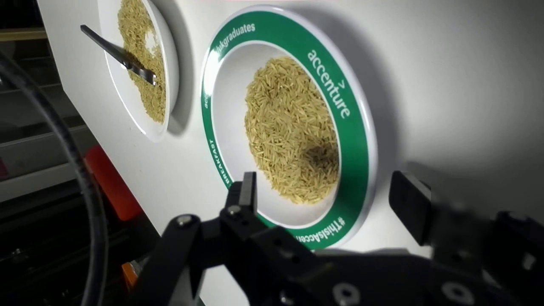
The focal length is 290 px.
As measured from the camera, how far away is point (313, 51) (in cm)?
14.6

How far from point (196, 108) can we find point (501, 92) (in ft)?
0.993

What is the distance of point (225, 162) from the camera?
0.837ft

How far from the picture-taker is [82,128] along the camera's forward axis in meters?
4.203

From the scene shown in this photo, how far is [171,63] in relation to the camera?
323 mm

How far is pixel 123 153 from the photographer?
0.747 metres

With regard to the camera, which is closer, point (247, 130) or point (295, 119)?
point (295, 119)

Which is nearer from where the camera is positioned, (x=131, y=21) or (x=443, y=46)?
(x=443, y=46)

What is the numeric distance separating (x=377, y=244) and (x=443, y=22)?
15.1 cm

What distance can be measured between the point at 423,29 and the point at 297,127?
0.317 ft

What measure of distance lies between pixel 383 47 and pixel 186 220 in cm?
14.2

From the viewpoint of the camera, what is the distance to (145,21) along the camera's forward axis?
374 mm

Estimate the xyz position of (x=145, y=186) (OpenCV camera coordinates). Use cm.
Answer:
(-28.3, 8.0, 67.7)

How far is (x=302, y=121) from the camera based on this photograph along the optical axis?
0.679ft

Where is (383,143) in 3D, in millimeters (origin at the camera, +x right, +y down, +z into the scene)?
(74, -6, 186)

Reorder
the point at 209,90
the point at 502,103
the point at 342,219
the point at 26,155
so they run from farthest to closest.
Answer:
the point at 26,155 > the point at 209,90 > the point at 342,219 > the point at 502,103

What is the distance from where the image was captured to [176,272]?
0.086 metres
